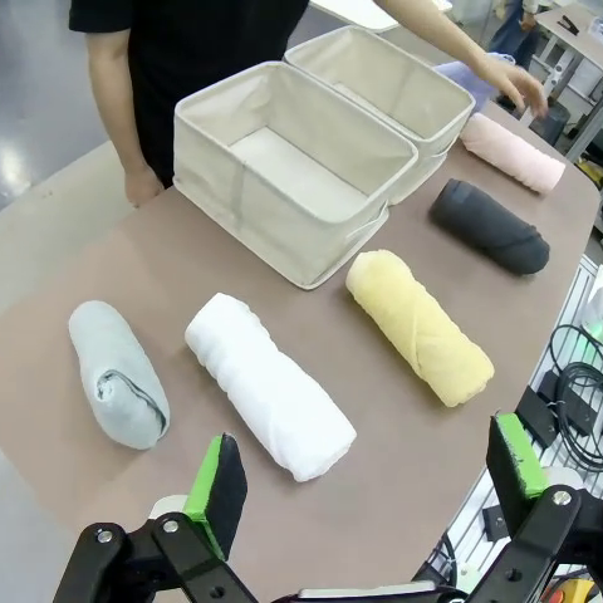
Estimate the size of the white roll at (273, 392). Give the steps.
Physical span: about 23.1 cm
Opposite edges: (203, 306), (332, 465)
Span in the image = sqrt((332 - 203)^2 + (465 - 306)^2) = 205 px
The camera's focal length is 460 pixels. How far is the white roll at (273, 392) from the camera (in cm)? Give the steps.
Depth = focal length * physical span / span in the image = 460 * 23.1 / 205 = 51.8 cm
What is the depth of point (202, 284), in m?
0.602
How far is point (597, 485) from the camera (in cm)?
77.9
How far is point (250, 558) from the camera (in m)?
0.450
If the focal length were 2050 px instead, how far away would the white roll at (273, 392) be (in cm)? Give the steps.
Depth = focal length * physical span / span in the image = 2050 * 23.1 / 205 = 231.0 cm
